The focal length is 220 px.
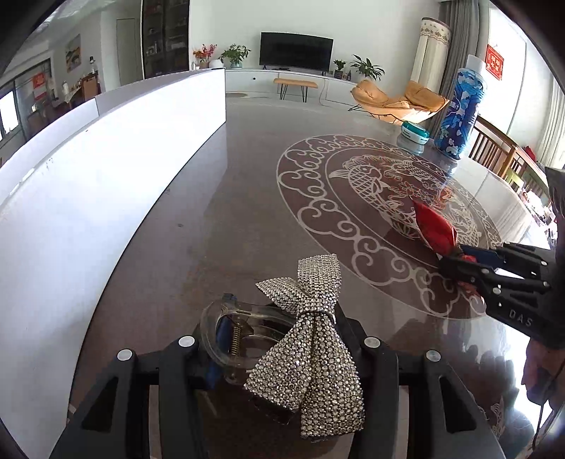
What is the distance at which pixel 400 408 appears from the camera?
0.293ft

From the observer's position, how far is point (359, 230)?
18.1 cm

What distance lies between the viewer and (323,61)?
1936mm

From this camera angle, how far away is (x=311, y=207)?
19.5 centimetres

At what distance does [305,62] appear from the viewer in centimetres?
198.3

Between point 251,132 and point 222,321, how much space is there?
0.953 ft

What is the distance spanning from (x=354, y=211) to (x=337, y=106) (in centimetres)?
273.3

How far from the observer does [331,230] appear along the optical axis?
0.177 metres

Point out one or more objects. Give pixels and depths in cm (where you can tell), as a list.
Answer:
- rhinestone bow hair clip (311, 339): 7.3 cm
- white container (88, 198)

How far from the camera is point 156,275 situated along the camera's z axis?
0.137 metres

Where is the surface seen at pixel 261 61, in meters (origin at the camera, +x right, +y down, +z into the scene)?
(-0.201, -2.347, 2.040)

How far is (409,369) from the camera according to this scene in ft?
0.207

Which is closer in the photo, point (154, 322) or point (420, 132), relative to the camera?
point (154, 322)

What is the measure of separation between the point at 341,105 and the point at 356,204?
2.729 meters

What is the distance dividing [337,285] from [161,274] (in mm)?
119

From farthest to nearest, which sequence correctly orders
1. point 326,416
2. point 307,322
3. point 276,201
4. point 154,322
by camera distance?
point 276,201 > point 154,322 > point 307,322 > point 326,416

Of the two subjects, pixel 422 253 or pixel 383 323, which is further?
pixel 422 253

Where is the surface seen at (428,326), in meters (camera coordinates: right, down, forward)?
(0.112, 0.060, 0.125)
